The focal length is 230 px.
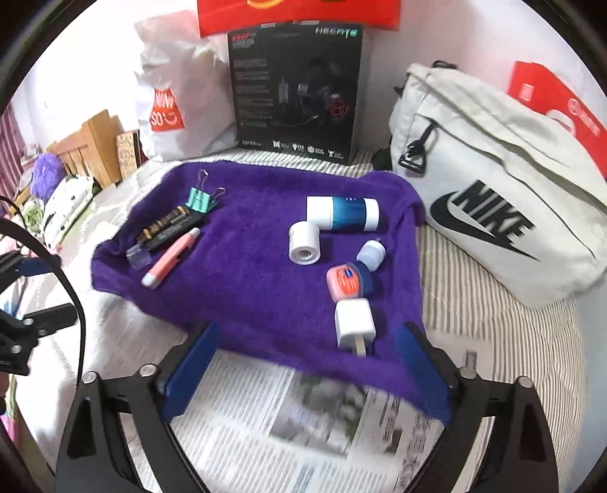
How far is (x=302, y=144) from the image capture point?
0.356m

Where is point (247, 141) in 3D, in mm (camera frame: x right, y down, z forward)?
(-114, -215, 384)

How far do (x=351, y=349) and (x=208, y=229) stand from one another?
0.668 feet

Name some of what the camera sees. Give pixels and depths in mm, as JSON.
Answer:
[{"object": "small white bottle", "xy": [371, 255], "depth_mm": 209}, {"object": "pink tin", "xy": [346, 281], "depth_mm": 193}, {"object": "white plug", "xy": [354, 322], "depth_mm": 159}, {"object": "blue bottle", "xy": [343, 214], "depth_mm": 232}, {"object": "purple towel", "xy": [247, 273], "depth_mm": 219}, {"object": "white roll", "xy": [304, 243], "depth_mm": 208}]

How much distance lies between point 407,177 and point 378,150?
0.179 meters

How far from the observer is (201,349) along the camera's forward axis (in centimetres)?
8.3

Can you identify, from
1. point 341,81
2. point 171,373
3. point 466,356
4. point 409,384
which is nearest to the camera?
point 171,373

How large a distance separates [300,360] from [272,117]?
0.356m

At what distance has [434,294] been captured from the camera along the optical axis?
21.1cm

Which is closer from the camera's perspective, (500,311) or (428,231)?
(500,311)

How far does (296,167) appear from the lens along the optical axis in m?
0.353

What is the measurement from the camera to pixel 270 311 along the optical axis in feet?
0.642

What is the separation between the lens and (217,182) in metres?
0.301

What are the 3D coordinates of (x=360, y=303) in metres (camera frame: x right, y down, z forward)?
(0.040, 0.035, 0.171)

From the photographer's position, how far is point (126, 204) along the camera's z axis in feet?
1.012

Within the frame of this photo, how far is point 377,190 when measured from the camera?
25.9 centimetres

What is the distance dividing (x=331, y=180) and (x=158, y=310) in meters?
0.235

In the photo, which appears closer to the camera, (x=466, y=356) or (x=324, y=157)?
(x=466, y=356)
